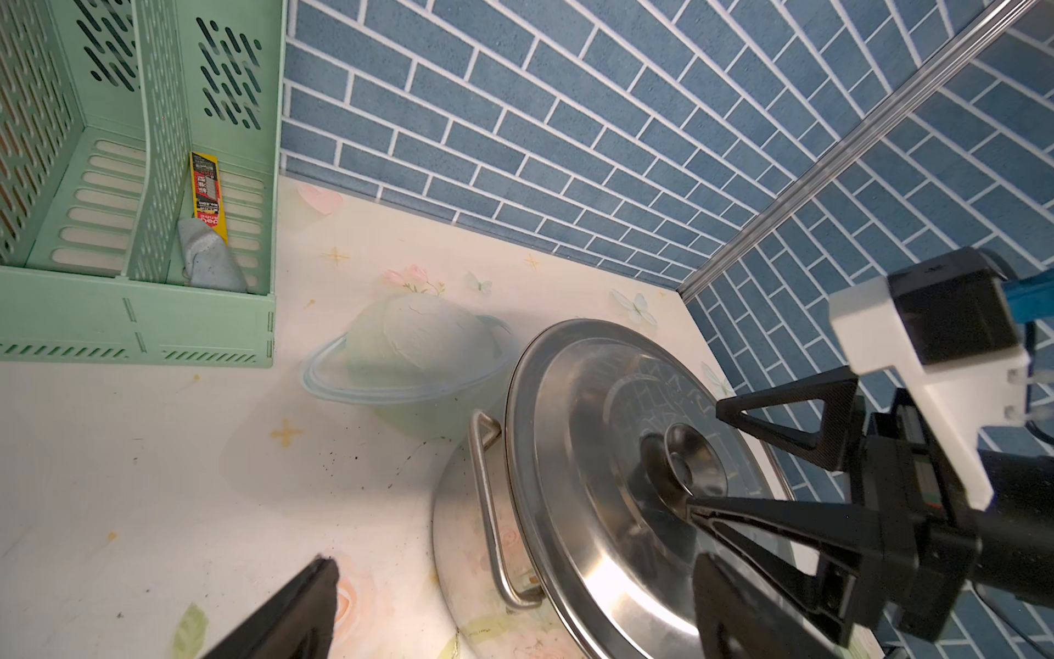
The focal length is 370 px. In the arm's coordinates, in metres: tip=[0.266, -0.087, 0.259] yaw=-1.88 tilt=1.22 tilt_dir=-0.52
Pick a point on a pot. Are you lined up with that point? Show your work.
Pot: at (565, 543)
Going straight down, the gripper lands at: (340, 640)
Offset right in the picture ≈ 0.072 m
Offset up in the picture ≈ 0.029 m
Picture right, in the arm's axes = (cos(yaw), sin(yaw)) = (cos(-1.88), sin(-1.88)) = (-0.304, -0.953)
Picture up, in the arm's axes = (-sin(yaw), cos(yaw)) = (0.953, -0.304)
Move = offset right * picture right + offset up * picture up = 0.072 * (-0.304, -0.953) + 0.029 * (0.953, -0.304) = (0.006, -0.077) m
New position = tip + move = (0.266, -0.087) + (0.006, -0.077) = (0.272, -0.164) m
Distance to move = sqrt(0.006^2 + (-0.077)^2) = 0.077 m
Lined up (within 0.02 m)? 0.077 >= 0.02, so no
